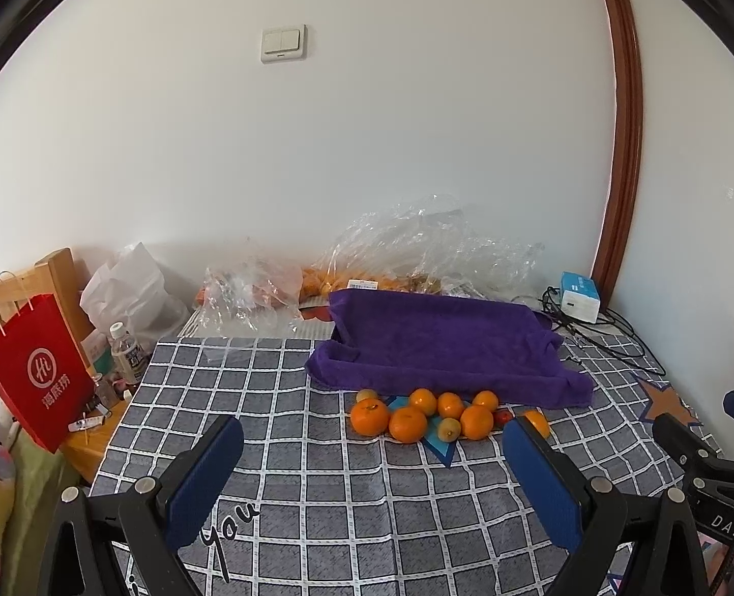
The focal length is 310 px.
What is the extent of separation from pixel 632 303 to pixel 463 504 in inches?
27.16

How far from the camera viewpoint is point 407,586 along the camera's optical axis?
0.547 ft

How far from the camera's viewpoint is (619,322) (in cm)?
57.6

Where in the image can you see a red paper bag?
[35,373]

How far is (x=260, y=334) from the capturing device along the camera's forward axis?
1.483 ft

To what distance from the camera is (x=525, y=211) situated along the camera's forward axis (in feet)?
2.05

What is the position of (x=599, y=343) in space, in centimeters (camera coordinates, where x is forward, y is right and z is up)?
(48.3, 45.4, -7.6)

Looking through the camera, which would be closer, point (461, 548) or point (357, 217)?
point (461, 548)

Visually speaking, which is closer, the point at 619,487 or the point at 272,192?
the point at 619,487

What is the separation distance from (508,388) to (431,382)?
0.10 m

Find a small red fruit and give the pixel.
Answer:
[503,417]

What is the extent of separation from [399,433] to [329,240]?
0.44 m

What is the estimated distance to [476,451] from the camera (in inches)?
11.54

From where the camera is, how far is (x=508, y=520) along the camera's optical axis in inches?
8.40

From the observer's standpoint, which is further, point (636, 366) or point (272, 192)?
point (272, 192)

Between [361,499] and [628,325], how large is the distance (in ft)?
2.43

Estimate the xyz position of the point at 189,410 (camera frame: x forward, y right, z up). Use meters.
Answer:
(0.323, -0.220, -0.133)

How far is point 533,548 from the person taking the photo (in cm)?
18.2

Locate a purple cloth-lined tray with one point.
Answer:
[445,342]

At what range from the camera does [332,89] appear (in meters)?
0.51
